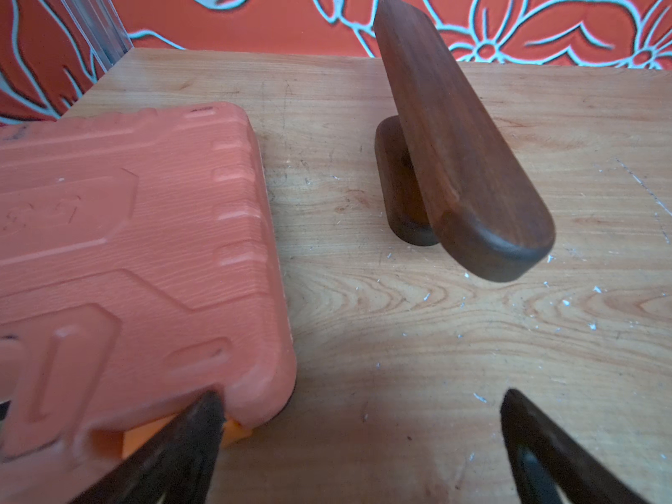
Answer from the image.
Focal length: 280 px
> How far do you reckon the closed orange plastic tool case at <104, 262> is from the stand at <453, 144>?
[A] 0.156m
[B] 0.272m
[A]
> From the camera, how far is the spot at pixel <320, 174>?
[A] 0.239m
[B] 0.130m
[A]
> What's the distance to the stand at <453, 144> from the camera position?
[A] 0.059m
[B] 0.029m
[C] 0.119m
[C]
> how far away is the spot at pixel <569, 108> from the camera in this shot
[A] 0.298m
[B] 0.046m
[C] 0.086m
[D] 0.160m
[A]
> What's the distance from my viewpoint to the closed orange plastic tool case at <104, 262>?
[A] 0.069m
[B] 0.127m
[B]
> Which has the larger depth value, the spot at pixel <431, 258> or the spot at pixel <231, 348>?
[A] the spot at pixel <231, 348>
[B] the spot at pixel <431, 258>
[B]
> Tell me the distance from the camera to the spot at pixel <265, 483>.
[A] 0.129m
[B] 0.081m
[A]
